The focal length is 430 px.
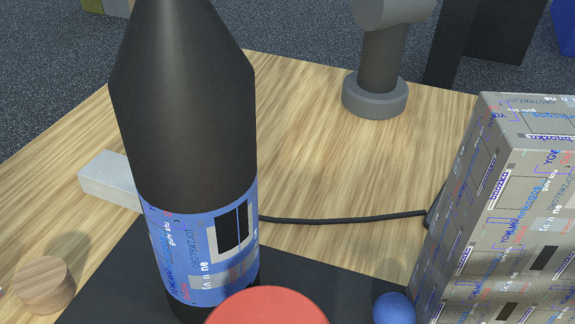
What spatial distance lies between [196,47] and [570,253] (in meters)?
0.270

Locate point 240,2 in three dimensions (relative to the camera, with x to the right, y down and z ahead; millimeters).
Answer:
(-293, -1005, 2738)

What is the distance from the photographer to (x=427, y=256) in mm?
363

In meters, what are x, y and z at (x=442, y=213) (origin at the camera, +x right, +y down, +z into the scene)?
(0.118, 0.039, 0.331)

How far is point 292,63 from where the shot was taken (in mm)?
755

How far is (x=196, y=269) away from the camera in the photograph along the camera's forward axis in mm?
325

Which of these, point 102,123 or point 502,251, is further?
point 102,123

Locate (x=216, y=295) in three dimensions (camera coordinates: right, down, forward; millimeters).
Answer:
(-57, 108, 352)

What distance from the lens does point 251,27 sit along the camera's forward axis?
246.8cm

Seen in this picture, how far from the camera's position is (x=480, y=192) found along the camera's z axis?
10.48 inches

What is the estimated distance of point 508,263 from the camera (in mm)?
295

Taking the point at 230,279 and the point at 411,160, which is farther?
the point at 411,160

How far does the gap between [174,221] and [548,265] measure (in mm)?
255

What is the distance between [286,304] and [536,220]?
162mm

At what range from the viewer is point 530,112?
0.841 ft

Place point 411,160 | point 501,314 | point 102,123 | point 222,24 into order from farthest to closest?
point 102,123 → point 411,160 → point 501,314 → point 222,24

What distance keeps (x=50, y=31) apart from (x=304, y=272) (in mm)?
2457

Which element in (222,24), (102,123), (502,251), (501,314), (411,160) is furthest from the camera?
(102,123)

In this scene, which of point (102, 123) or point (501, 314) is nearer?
point (501, 314)

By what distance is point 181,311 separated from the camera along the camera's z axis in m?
0.376

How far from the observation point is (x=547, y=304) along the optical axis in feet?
1.072

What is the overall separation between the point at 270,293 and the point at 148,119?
128 mm

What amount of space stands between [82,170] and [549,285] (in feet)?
1.524
